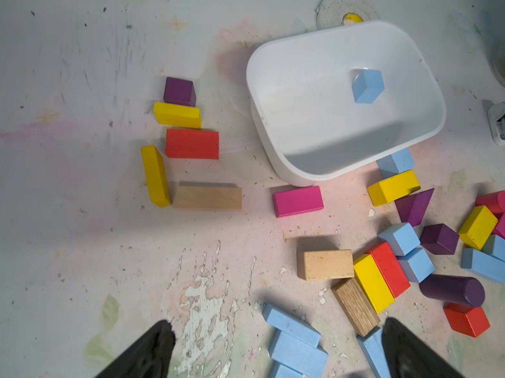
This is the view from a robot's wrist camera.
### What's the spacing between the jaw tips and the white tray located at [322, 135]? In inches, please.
I'd put it at 10.2 inches.

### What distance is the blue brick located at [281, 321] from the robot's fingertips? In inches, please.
The blue brick located at [281, 321] is 6.1 inches away.

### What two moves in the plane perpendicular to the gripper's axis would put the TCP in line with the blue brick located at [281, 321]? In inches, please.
The alignment correction needed for the blue brick located at [281, 321] in the gripper's own frame is 0.3 inches to the right and 5.0 inches down.

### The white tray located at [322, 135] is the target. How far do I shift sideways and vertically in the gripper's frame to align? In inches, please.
The sideways and vertical offset from the gripper's axis to the white tray located at [322, 135] is 2.6 inches to the right and 1.0 inches up.

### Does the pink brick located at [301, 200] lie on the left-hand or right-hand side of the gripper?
The pink brick located at [301, 200]? right.

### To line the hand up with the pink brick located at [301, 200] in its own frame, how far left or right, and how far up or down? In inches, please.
In the gripper's own frame, pointing the fingers straight at the pink brick located at [301, 200] calls for a shift of 1.2 inches to the right and 1.4 inches down.

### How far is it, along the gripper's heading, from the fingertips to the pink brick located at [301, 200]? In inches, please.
Estimated 6.9 inches.

